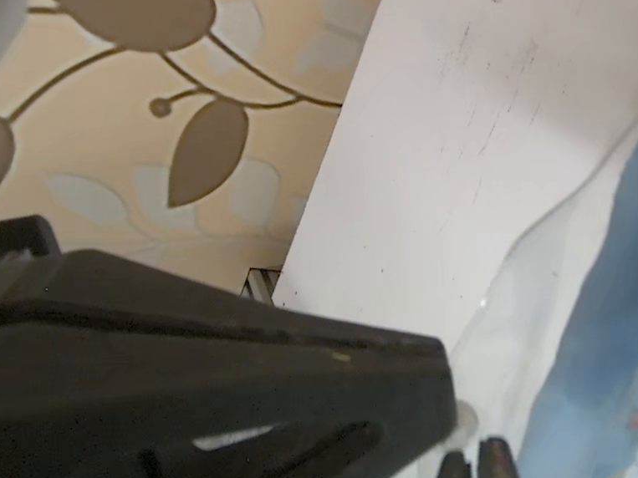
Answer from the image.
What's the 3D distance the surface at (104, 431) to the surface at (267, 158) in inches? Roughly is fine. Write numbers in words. Twenty inches.
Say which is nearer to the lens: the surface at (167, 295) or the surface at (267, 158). The surface at (167, 295).
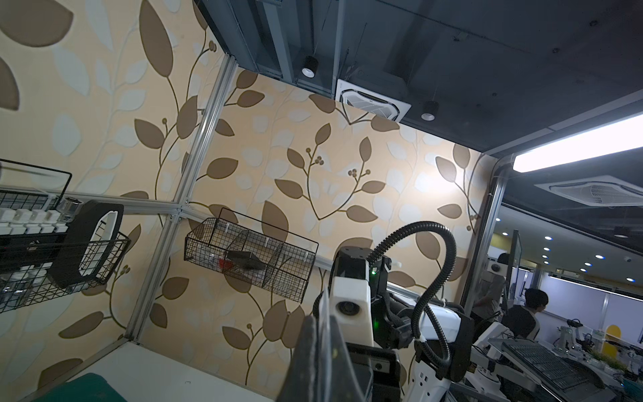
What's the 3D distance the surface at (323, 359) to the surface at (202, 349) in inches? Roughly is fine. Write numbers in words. Thirty-six inches.
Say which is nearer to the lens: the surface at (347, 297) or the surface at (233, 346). The surface at (347, 297).
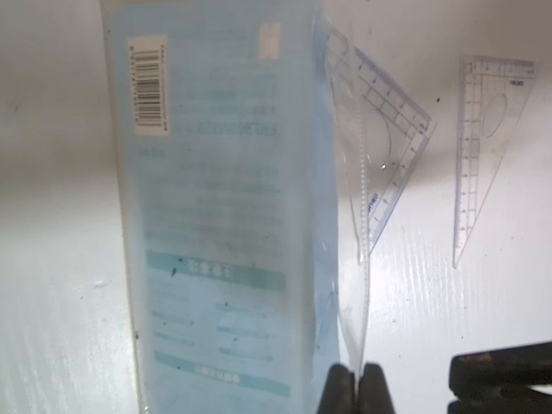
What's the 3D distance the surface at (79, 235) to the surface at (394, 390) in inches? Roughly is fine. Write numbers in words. Seven inches.
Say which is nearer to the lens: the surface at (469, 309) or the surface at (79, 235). The surface at (79, 235).
